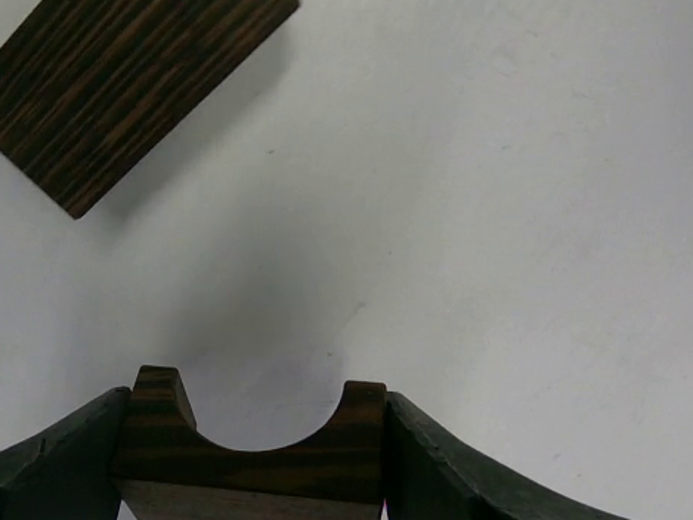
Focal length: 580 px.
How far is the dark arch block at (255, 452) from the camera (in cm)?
12.5
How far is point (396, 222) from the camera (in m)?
0.152
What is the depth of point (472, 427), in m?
0.190
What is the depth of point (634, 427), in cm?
19.6
